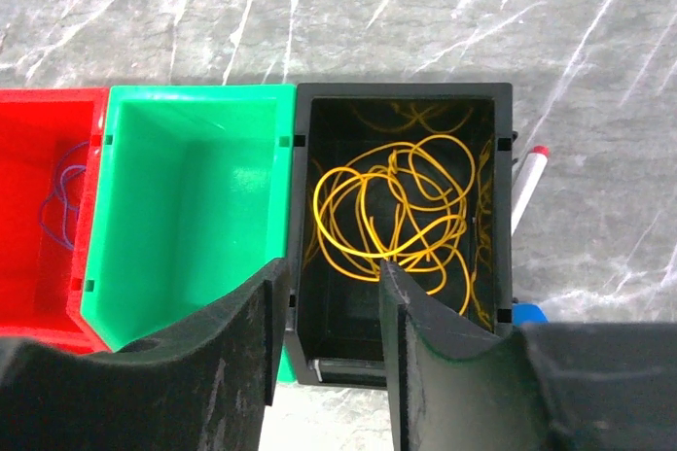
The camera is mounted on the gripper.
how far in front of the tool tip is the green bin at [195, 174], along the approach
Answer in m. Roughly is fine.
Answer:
approx. 0.16 meters
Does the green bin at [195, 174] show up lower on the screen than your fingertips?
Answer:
no
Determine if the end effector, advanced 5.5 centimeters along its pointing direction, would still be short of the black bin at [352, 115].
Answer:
yes
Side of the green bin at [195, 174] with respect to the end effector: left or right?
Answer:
left
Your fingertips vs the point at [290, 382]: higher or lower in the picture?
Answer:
higher
